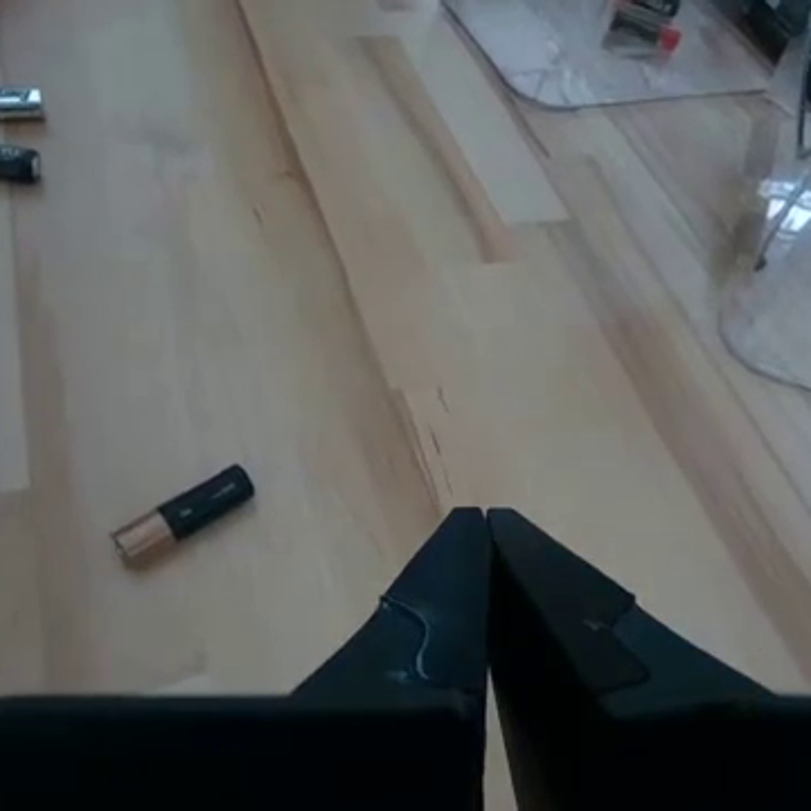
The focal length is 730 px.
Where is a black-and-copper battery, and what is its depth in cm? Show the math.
Location: (192, 510)
Edge pixels: (118, 554), (251, 481)
Size in pixels = √((251 − 118)² + (554 − 481)²) = 152 px
Actual size ≈ 4.9 cm
Depth = focal length × actual size ÷ size in pixels = 730 × 4.9 ÷ 152 = 23.5 cm
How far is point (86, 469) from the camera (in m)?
0.261
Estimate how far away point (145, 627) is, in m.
0.235
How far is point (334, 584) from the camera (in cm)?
25.5
